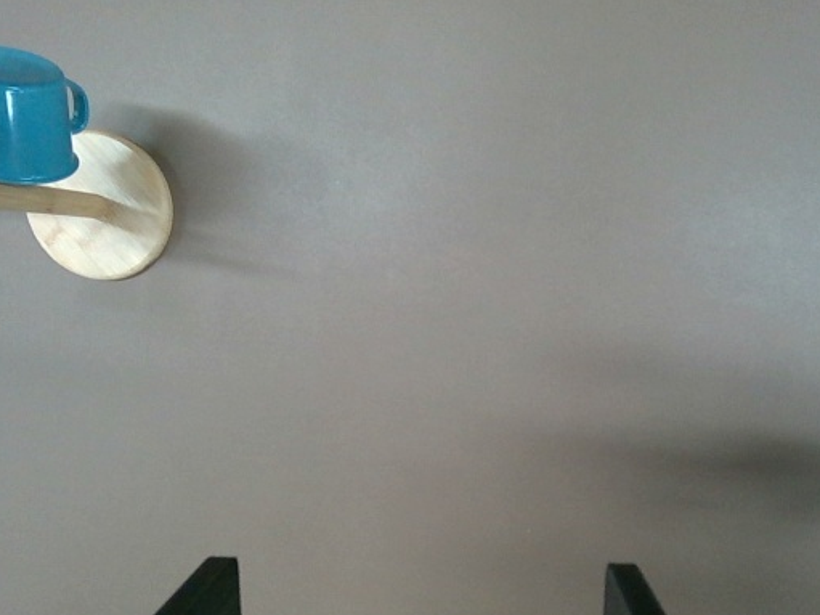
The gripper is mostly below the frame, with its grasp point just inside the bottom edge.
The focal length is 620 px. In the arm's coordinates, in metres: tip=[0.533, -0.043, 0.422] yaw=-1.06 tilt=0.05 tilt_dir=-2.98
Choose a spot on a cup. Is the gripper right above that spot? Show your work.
Cup: pixel (16, 119)
Going straight down, the gripper lands at: (459, 369)
Error right in the picture ~ -0.289 m
Error up in the picture ~ 0.195 m
Picture right, in the arm's axes = (cos(yaw), sin(yaw)) = (cos(-1.06), sin(-1.06)) = (0.489, -0.872)
Picture up, in the arm's axes = (-sin(yaw), cos(yaw)) = (0.872, 0.489)
Move = error right * picture right + error up * picture up = -0.289 * (0.489, -0.872) + 0.195 * (0.872, 0.489) = (0.029, 0.347) m
Target = tip + move = (0.533, -0.043) + (0.029, 0.347) = (0.562, 0.304) m
Length of the move = sqrt(0.029**2 + 0.347**2) = 0.348 m
Lined up (within 0.02 m)? 0.348 >= 0.02, so no
